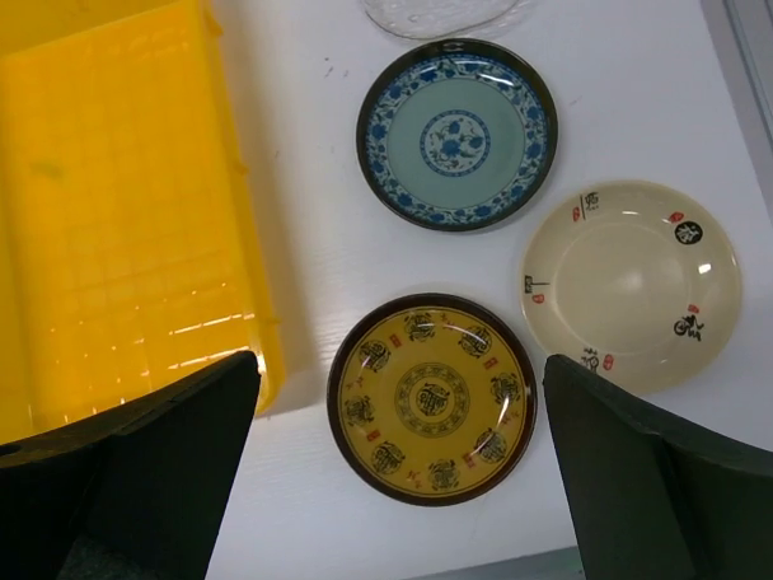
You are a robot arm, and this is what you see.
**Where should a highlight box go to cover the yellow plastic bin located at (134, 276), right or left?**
left

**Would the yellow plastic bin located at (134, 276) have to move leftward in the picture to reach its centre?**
no

